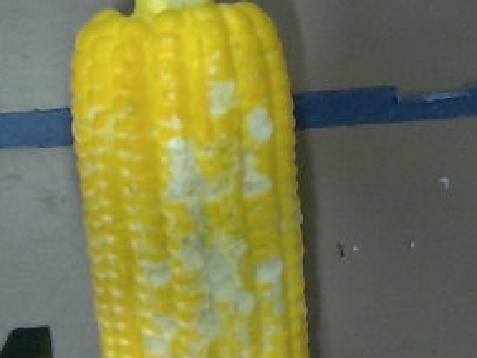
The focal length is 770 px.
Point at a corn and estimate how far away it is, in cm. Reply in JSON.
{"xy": [181, 90], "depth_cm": 16.0}
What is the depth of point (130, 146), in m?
0.162
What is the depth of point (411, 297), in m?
0.212
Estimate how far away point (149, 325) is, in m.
0.166
